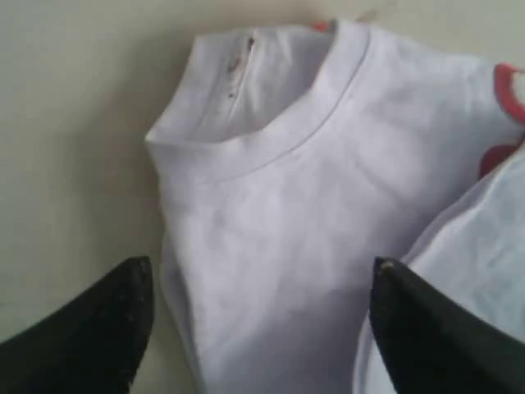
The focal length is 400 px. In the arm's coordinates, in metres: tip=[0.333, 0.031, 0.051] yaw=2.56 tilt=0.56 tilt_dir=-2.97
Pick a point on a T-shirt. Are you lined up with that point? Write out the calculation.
T-shirt: pixel (268, 193)
Where the gripper would land: (203, 252)
Gap right in the picture ≈ 0.032 m
Gap up in the picture ≈ 0.027 m
Picture right, in the arm's axes = (cos(yaw), sin(yaw)) = (cos(2.56), sin(2.56)) = (-0.836, 0.549)
Picture up, in the arm's axes = (-sin(yaw), cos(yaw)) = (-0.549, -0.836)
Move = gap right × picture right + gap up × picture up = 0.032 × (-0.836, 0.549) + 0.027 × (-0.549, -0.836) = (-0.042, -0.005) m
New position = tip + move = (0.333, 0.031) + (-0.042, -0.005) = (0.291, 0.026) m
Length of the move = √((-0.042)² + (-0.005)²) = 0.042 m
Lined up (within 0.02 m)? 0.042 ≥ 0.02, so no
